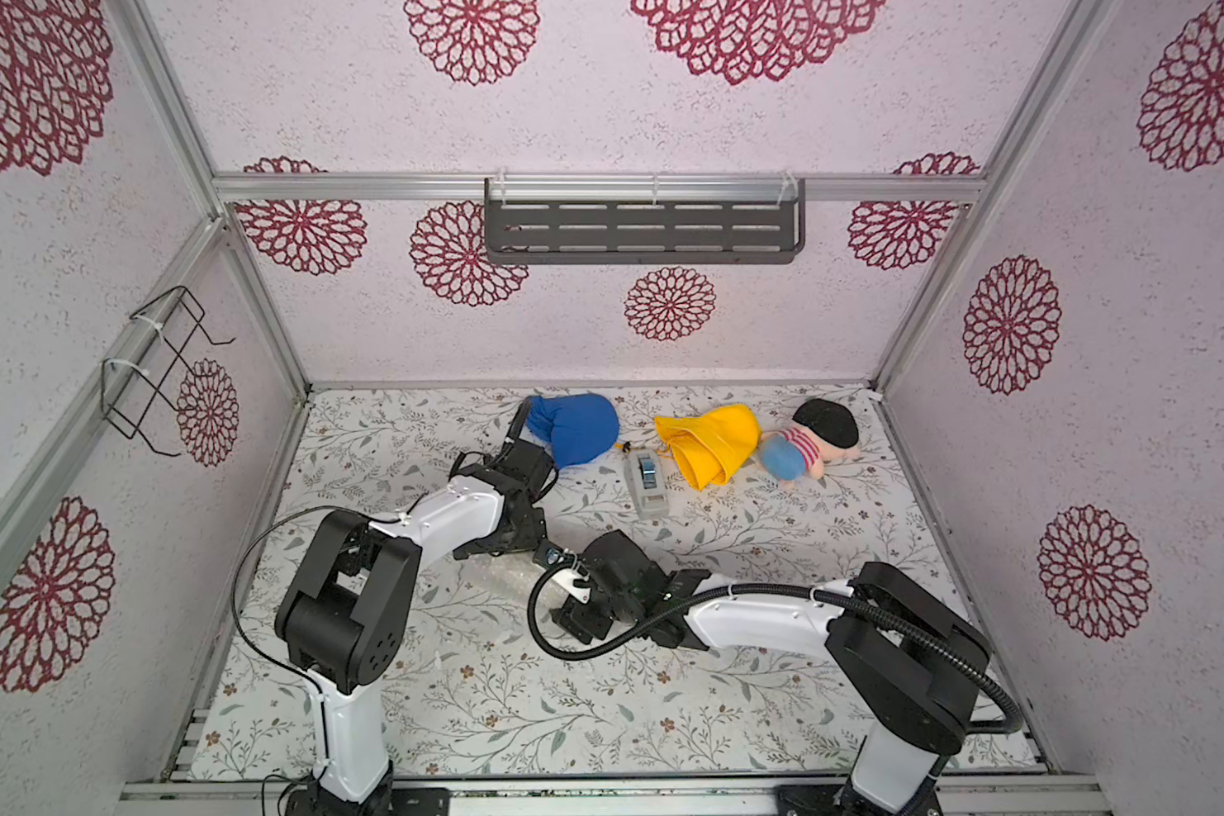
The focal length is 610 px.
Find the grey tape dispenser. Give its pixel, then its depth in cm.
(647, 466), 104.0 cm
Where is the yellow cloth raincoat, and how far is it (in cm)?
(709, 445), 104.5 cm
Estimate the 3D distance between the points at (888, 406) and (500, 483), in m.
0.943
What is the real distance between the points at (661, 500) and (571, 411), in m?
0.251
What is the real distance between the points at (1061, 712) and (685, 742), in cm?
52.1
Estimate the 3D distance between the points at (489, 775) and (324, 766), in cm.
25.5
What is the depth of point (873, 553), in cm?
99.7
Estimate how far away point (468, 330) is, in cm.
118.6
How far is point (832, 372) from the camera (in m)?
1.276
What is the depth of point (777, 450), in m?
1.061
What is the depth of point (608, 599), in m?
0.765
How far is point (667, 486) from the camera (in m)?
1.083
